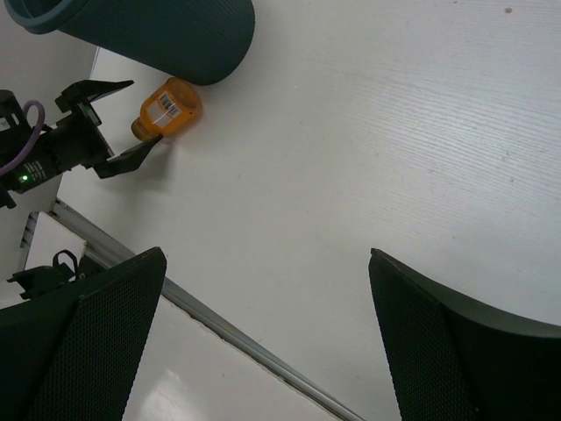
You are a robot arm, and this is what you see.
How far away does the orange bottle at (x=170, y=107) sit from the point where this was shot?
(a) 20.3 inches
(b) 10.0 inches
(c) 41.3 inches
a

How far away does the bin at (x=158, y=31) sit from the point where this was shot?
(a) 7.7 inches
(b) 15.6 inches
b

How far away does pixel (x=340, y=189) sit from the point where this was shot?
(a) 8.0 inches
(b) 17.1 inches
b

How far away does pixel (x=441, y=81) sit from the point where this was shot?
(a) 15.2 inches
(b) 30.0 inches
a

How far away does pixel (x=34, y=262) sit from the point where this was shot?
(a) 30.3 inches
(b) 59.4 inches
a

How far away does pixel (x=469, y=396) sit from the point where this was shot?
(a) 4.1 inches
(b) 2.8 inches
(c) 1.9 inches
b

